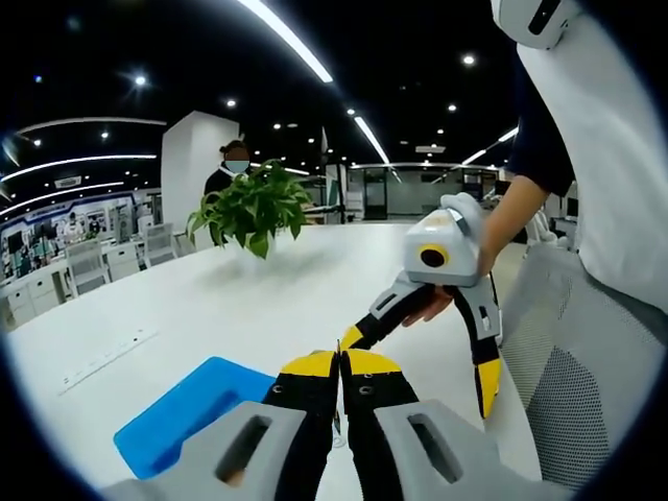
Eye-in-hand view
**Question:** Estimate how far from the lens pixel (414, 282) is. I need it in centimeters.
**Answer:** About 22.4 cm.

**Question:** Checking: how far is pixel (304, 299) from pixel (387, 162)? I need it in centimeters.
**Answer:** About 560.9 cm.

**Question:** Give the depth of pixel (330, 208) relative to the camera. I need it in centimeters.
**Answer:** About 196.6 cm.

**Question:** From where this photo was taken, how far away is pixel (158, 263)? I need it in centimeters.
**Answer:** About 197.7 cm.

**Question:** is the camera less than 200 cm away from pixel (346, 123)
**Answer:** No.

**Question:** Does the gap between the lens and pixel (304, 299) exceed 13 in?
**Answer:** Yes.

